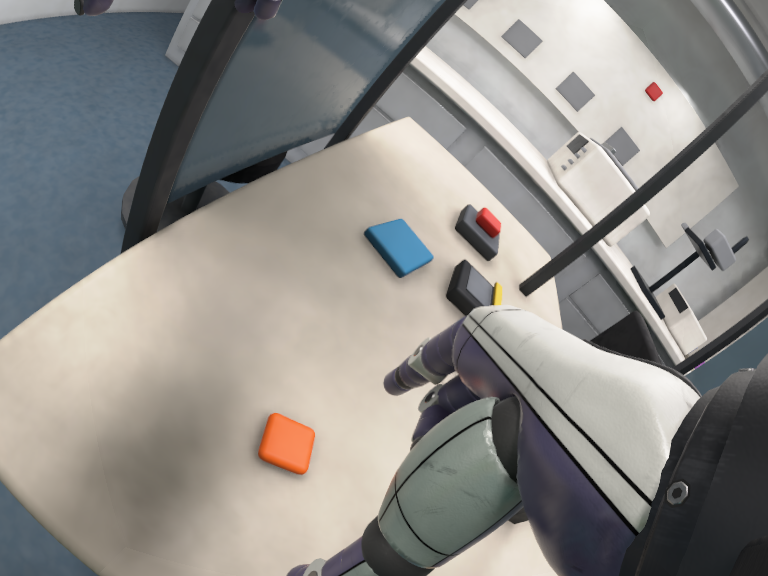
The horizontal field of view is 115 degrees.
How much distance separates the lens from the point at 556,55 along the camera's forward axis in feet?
7.300

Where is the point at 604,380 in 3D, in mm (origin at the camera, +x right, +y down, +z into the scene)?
(40, 17, 61)

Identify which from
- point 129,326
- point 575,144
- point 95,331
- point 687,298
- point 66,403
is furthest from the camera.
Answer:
point 687,298

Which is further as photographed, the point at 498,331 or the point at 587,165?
the point at 587,165

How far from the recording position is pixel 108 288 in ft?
0.881

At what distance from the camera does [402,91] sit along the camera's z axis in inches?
66.42

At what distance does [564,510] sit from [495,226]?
801 millimetres

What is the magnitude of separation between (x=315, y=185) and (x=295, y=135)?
10.1cm

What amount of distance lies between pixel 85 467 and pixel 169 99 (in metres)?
0.284

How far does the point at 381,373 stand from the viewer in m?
0.423

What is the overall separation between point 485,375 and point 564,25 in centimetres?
303.4

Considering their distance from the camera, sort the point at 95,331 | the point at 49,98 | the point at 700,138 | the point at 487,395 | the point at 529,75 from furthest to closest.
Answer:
the point at 529,75
the point at 49,98
the point at 700,138
the point at 95,331
the point at 487,395

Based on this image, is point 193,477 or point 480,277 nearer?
point 193,477

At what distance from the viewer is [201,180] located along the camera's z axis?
1.364 ft

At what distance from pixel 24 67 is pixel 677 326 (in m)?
4.163

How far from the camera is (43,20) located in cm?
130.7

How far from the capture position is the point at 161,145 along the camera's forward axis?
27.6 cm

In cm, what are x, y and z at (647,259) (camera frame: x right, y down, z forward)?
(232.3, -25.1, 282.2)

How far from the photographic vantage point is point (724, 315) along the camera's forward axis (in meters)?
2.470

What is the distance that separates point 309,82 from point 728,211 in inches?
143.05

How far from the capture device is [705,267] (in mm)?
2635

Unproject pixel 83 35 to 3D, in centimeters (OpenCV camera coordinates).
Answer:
(-188.3, -158.2, 149.6)

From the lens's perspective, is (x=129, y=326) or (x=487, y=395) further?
(x=129, y=326)
